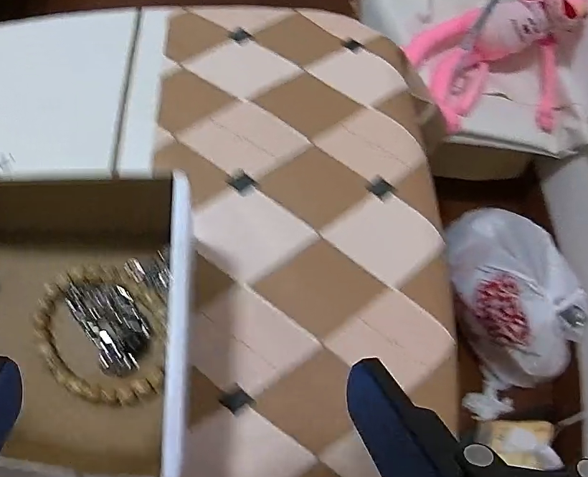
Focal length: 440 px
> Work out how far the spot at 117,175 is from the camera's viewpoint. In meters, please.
0.166
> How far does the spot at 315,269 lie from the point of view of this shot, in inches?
9.4
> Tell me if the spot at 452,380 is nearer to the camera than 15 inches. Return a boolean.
true
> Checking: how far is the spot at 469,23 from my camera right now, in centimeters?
65.6
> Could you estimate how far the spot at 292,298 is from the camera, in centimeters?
23.2
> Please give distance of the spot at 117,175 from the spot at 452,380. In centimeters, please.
20.4
